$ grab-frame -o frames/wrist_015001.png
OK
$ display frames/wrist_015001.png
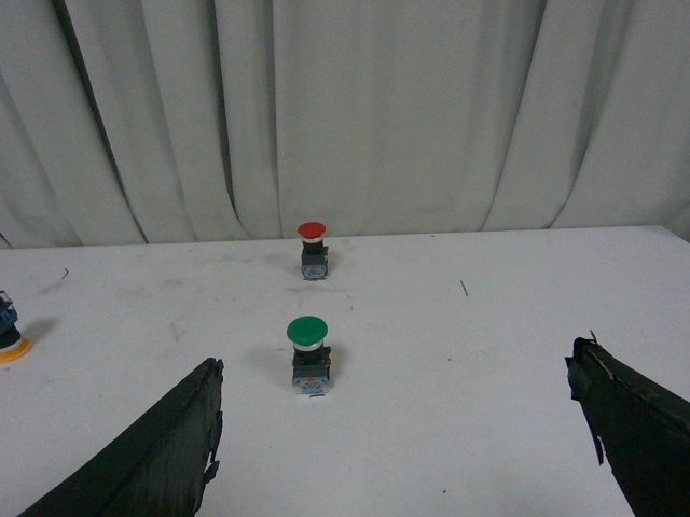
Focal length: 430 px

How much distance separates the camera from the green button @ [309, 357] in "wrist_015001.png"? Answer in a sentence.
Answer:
Its depth is about 15.7 in.
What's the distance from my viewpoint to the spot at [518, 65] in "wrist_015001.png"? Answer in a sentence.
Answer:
Its depth is about 22.3 in.
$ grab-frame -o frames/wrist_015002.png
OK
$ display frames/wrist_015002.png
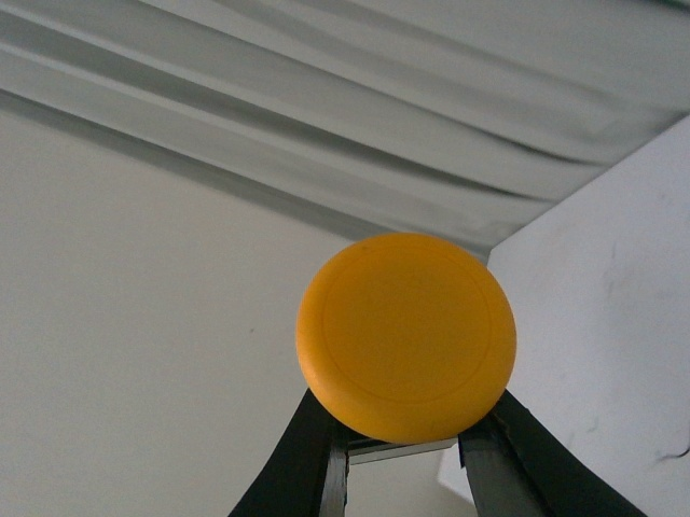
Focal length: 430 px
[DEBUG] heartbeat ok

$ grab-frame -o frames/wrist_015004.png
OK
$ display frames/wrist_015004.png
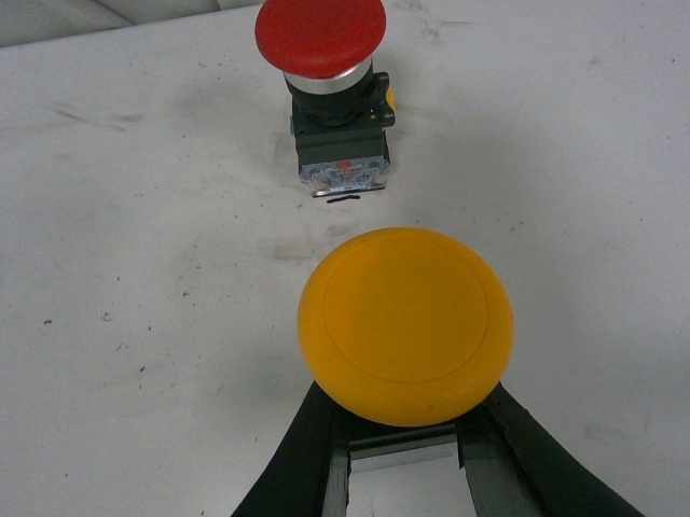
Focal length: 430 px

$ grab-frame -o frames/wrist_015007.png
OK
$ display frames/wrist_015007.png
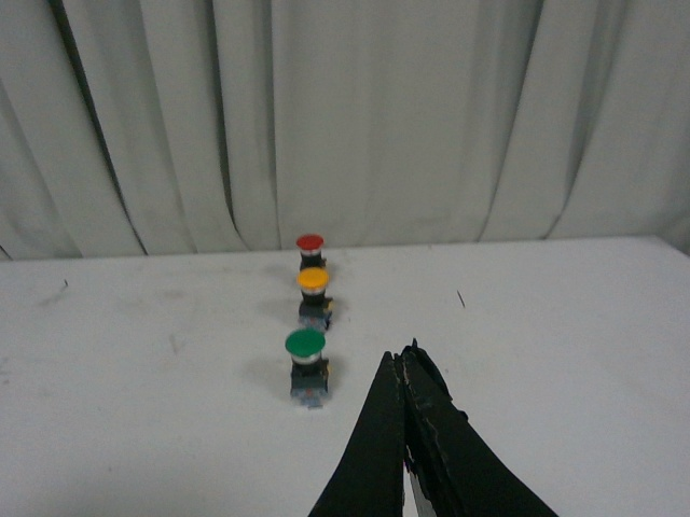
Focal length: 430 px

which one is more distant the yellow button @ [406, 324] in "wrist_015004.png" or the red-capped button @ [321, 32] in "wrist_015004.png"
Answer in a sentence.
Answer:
The red-capped button lies farther out.
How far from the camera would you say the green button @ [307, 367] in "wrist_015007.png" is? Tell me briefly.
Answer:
Roughly 15.8 in.
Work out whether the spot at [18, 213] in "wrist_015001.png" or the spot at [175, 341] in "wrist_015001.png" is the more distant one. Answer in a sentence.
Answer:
I'd go with the spot at [18, 213] in "wrist_015001.png".
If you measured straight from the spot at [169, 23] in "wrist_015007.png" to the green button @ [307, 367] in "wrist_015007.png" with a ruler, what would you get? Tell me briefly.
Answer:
Straight line: 17.2 in.
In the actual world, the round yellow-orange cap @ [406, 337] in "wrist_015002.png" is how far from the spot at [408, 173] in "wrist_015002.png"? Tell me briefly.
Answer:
Around 25.3 in.
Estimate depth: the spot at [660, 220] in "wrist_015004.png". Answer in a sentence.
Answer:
It's roughly 6.6 in from the lens.
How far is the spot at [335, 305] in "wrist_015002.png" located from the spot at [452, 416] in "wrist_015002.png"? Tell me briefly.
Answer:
Approximately 1.0 in.
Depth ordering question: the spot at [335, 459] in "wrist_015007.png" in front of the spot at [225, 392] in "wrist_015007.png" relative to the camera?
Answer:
Yes.
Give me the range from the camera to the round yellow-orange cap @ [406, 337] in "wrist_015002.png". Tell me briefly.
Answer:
Around 2.7 in.
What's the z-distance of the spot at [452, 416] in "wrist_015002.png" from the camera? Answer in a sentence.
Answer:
I'd say 2.6 in.
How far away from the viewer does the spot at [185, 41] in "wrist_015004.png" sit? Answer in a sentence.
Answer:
It's 9.1 in away.
